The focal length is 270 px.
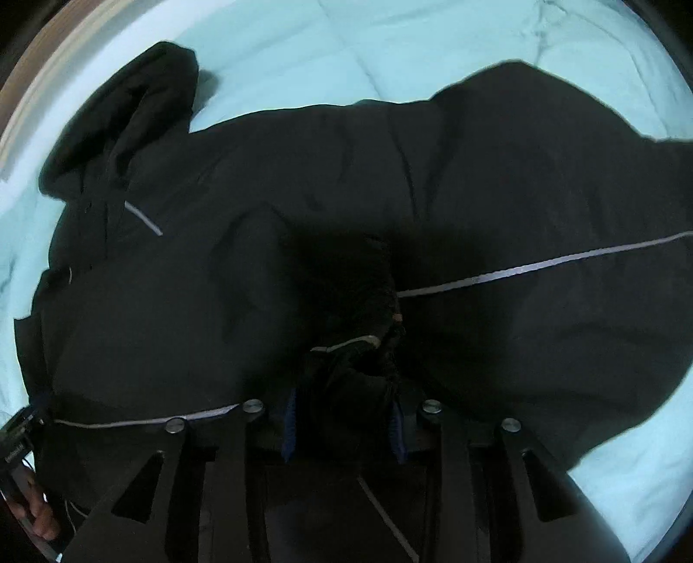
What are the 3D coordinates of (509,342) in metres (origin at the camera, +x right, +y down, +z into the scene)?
(0.082, 0.026, 0.114)

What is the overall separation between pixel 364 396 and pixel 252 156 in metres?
0.162

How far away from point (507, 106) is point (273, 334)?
21.3cm

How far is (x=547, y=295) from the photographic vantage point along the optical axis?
0.113 meters

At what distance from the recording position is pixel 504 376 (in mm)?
111

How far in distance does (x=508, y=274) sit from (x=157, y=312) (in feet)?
0.666

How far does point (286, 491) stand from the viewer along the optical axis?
0.337 feet

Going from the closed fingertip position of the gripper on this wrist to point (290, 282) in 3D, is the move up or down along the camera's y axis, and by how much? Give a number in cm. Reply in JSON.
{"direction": "up", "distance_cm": 4.1}

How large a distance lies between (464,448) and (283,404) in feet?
0.228

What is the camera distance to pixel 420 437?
3.04 inches

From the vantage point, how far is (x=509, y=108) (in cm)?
12.9

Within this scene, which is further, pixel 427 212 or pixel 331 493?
pixel 427 212

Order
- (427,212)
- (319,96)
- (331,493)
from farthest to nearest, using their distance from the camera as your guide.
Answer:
(319,96)
(427,212)
(331,493)

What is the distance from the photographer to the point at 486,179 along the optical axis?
130 millimetres

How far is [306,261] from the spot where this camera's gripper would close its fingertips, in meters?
0.055

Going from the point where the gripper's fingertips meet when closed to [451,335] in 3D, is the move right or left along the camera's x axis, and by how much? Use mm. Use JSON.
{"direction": "right", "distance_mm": 49}

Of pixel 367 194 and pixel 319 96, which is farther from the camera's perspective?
pixel 319 96

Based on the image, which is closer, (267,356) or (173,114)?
(267,356)

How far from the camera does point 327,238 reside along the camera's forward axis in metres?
0.134

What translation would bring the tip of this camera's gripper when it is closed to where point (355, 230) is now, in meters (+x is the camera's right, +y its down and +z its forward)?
(0.004, -0.067, 0.005)

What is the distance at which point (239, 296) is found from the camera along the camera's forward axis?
5.26 inches

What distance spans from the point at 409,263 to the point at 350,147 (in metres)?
0.085

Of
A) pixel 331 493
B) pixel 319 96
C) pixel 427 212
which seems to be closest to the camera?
pixel 331 493

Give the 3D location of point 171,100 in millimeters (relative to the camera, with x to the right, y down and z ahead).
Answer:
(-181, -197, 178)

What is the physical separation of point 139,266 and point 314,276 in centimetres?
13.4

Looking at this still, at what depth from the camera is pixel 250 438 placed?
7.3 cm

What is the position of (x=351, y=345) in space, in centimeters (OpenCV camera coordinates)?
(0.2, 2.4, 11.4)
